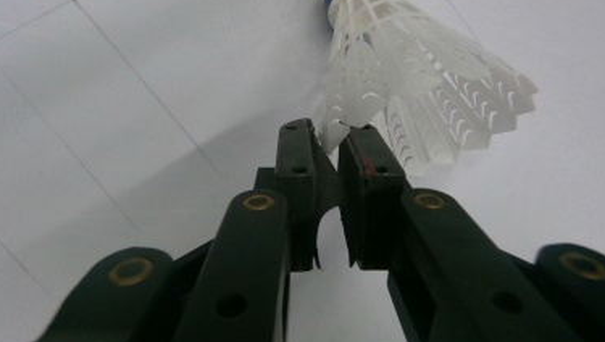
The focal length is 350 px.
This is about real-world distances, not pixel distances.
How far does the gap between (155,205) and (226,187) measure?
0.023m

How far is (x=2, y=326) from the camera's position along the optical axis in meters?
0.100

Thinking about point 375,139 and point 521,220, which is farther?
point 521,220

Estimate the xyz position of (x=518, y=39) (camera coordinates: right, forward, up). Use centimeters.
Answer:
(9.6, 15.3, 5.9)

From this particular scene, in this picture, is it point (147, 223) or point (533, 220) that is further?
point (533, 220)

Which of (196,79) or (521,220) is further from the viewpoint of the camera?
(521,220)

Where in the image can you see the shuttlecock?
(415, 81)

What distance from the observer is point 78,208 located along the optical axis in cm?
10.8

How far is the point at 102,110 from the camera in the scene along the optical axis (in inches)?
4.42

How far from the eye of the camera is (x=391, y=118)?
12.7cm

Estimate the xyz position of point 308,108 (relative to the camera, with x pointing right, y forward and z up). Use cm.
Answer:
(0.2, 12.8, 2.3)

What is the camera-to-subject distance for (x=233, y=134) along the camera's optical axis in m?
0.121

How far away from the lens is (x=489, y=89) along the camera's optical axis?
105 millimetres

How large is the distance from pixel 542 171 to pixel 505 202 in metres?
0.024

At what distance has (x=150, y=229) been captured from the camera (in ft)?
0.366

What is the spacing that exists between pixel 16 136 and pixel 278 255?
96 mm

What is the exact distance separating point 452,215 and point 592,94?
14.2 centimetres

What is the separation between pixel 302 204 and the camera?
0.080 metres
